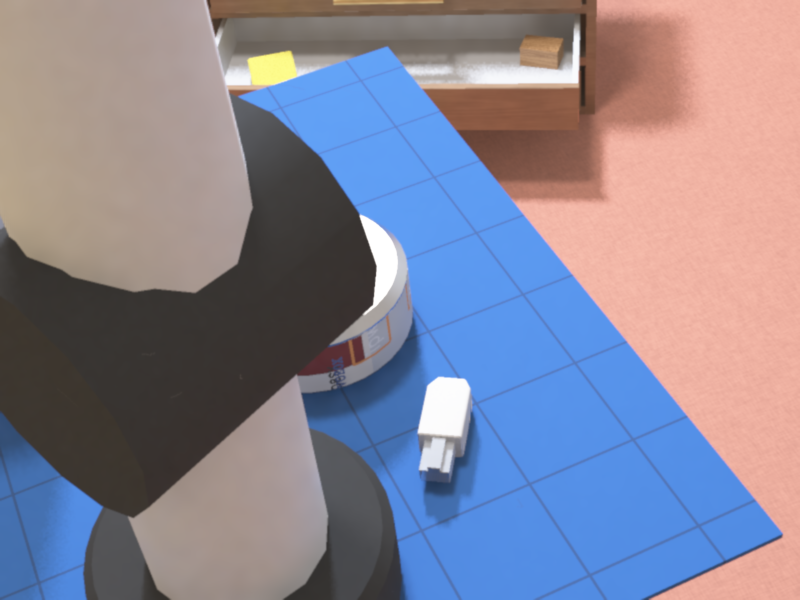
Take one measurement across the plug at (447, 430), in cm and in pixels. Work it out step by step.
Real size ≈ 1.9 cm
Endpoints: (419, 425), (466, 434)
Apparent size = sqrt((466 - 419)^2 + (434 - 425)^2) = 48 px
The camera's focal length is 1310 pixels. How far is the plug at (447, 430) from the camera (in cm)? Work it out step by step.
Depth = focal length * real size / apparent size = 1310 * 1.9 / 48 = 51.9 cm
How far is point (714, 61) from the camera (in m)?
2.169
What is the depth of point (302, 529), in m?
0.427
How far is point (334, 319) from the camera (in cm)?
37.2
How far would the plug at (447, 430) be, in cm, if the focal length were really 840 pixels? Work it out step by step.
Depth = focal length * real size / apparent size = 840 * 1.9 / 48 = 33.2 cm
